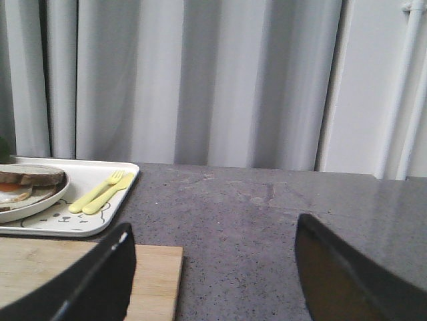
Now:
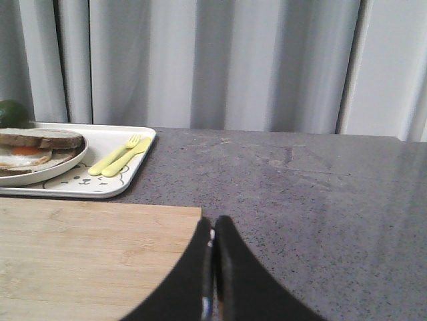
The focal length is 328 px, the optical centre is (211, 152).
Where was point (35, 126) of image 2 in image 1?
[16, 161]
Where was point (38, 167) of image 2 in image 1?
[17, 204]
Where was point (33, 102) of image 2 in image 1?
[15, 136]
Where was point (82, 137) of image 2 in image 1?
[64, 173]
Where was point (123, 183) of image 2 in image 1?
[104, 221]
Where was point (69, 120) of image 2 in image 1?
[52, 154]
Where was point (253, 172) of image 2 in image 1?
[235, 210]
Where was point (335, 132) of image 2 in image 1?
[315, 168]
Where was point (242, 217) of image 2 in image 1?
[223, 256]
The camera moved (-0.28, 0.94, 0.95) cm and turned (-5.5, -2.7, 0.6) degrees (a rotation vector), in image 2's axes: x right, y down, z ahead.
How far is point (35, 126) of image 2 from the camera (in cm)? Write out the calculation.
Match in image 1: (16, 161)
Lens distortion: small
Without the rotation = (16, 161) rotated by (5.5, 2.7, -0.6) degrees = (36, 132)
Disparity in y = 132 - 126 = 6 px, too small to triangulate
Depth ≈ 68.9 cm
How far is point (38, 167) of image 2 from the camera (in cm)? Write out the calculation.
Match in image 1: (17, 204)
Lens distortion: small
Without the rotation = (17, 204) rotated by (5.5, 2.7, -0.6) degrees = (40, 173)
Disparity in y = 173 - 167 = 6 px, too small to triangulate
Depth ≈ 49.0 cm
